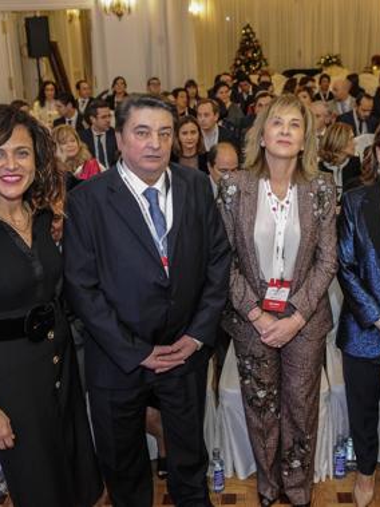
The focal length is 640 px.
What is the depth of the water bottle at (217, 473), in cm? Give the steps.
Endpoints: (216, 447), (218, 493)
True size ≈ 21.8 cm
Size in pixels = √((218 - 216)² + (493 - 447)²) = 46 px
Distance = focal length · true size / size in pixels = 640 · 21.8 / 46 = 303.3 cm
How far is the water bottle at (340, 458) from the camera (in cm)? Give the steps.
Endpoints: (340, 440), (339, 478)
True size ≈ 18.5 cm
Size in pixels = √((340 - 339)² + (478 - 440)²) = 38 px
Distance = focal length · true size / size in pixels = 640 · 18.5 / 38 = 311.6 cm
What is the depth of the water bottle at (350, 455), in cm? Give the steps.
Endpoints: (350, 436), (351, 471)
True size ≈ 17.5 cm
Size in pixels = √((351 - 350)² + (471 - 436)²) = 35 px
Distance = focal length · true size / size in pixels = 640 · 17.5 / 35 = 320.0 cm
